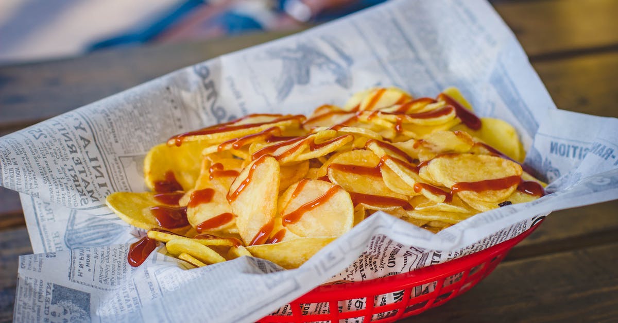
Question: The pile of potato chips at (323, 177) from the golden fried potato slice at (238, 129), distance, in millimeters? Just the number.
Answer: 54

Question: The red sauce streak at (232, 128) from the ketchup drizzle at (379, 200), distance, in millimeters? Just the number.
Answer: 88

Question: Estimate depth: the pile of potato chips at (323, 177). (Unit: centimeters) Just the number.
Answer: 37.4

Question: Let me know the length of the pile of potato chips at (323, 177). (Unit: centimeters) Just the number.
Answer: 20.0

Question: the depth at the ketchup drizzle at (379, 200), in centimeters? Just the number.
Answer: 36.4

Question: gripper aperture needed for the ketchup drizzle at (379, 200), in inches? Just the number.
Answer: 0.2

